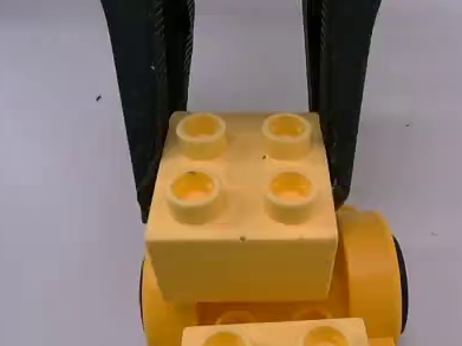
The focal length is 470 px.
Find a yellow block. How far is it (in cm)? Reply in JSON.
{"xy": [241, 229], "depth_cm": 8.0}
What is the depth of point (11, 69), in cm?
21.9
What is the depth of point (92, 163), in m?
0.173
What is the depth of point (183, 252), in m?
0.080
